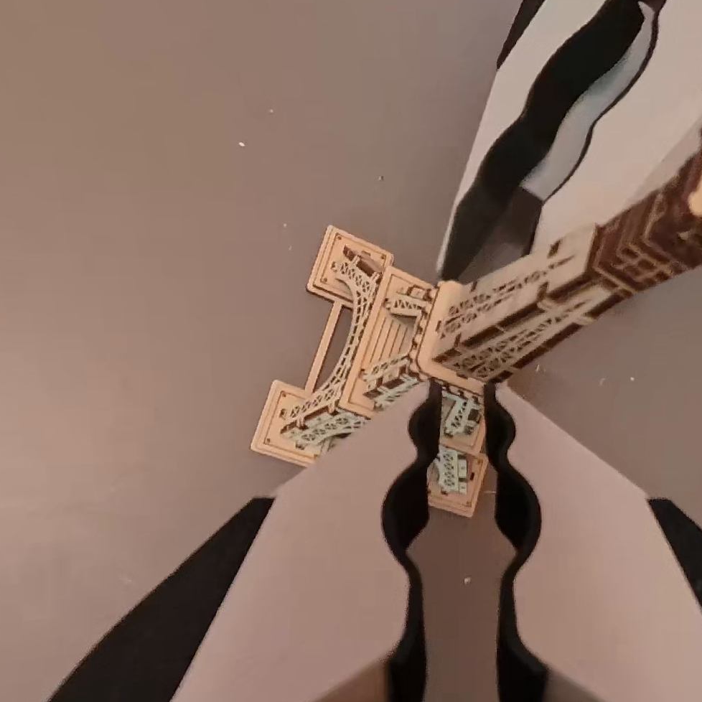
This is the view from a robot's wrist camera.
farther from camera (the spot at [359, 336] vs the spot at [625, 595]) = the spot at [359, 336]
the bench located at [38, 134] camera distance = 211 millimetres
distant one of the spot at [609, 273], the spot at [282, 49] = the spot at [282, 49]
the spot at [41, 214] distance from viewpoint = 206 millimetres
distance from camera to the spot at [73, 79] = 216 millimetres
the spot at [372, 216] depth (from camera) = 228 millimetres
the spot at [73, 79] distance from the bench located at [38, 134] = 21 millimetres
